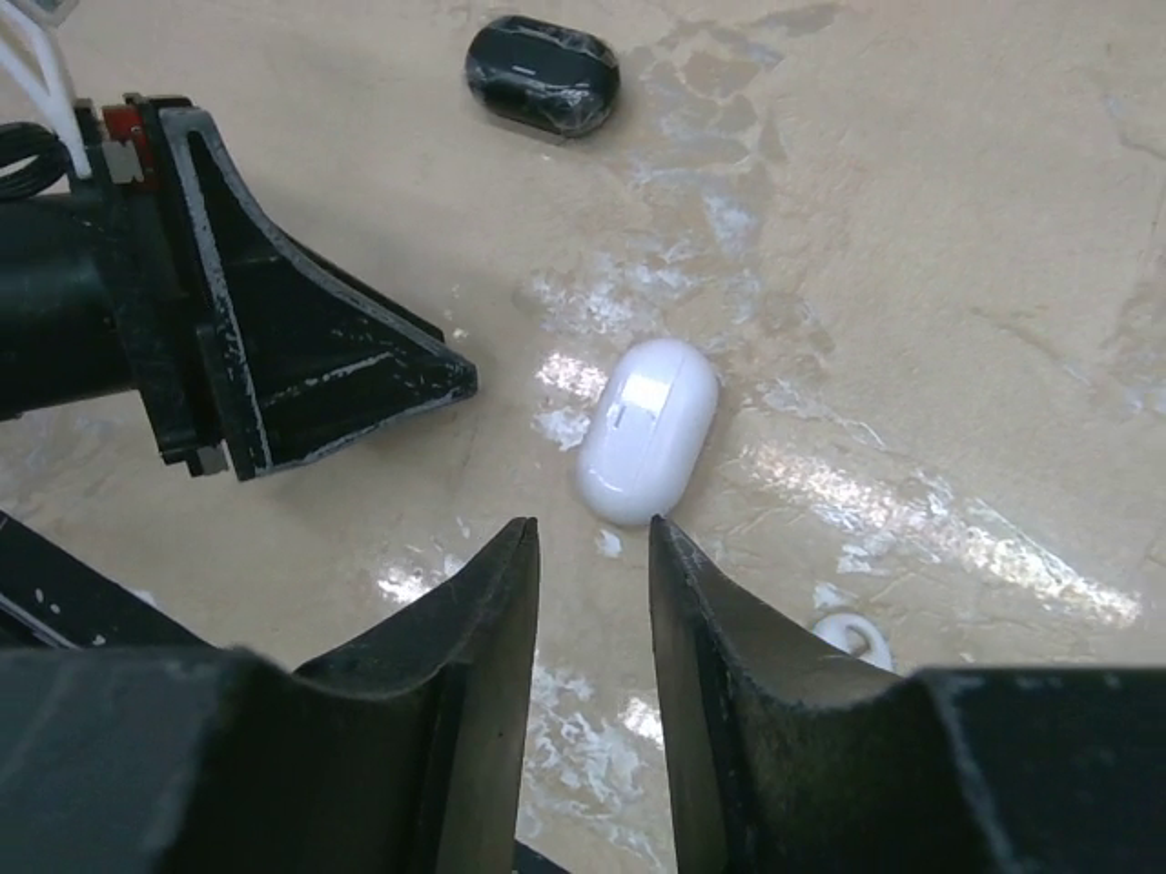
The span of the white pill-shaped charging case near (658, 405) from edge to edge is 3.9 centimeters.
The longest measurement of the white pill-shaped charging case near (658, 405) is around 6.6 centimeters.
The camera depth at the white pill-shaped charging case near (658, 405) is 24.2 centimeters.
